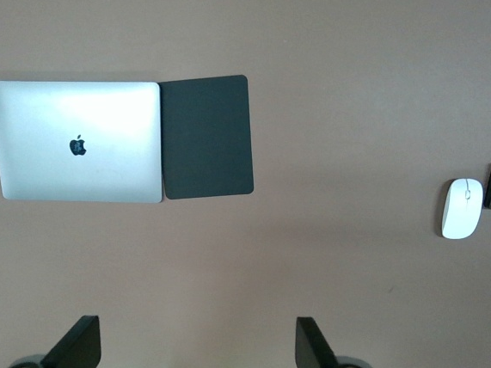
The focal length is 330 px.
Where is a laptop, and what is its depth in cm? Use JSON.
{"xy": [76, 142], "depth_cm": 59.3}
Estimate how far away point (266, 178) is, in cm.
61.0
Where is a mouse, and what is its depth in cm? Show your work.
Location: (462, 208)
Edges: (458, 239), (467, 179)
Span in the image = √((467 - 458)² + (239 - 179)²) = 61 px
Physical span ≈ 11.2 cm
Distance from the camera = focal length · physical span / span in the image = 330 · 11.2 / 61 = 60.6 cm
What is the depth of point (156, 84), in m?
0.565
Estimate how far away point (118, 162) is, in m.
0.599
